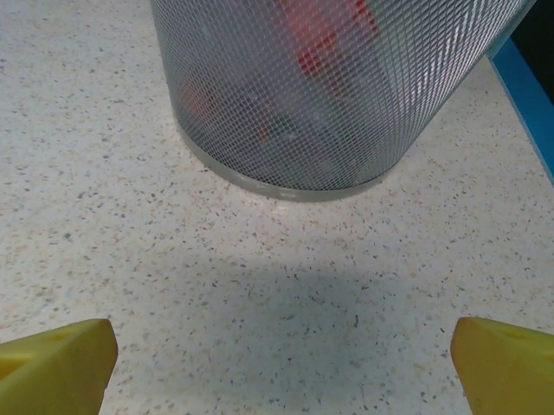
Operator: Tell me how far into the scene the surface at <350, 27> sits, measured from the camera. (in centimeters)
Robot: approximately 14.4 cm
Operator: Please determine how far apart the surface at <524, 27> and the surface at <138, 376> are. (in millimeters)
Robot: approximately 603 mm
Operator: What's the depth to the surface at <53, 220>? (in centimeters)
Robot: approximately 21.8 cm
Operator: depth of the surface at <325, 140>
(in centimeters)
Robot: approximately 20.0 cm
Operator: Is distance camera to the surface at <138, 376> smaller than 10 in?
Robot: yes
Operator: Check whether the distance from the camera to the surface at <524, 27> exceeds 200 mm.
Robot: yes
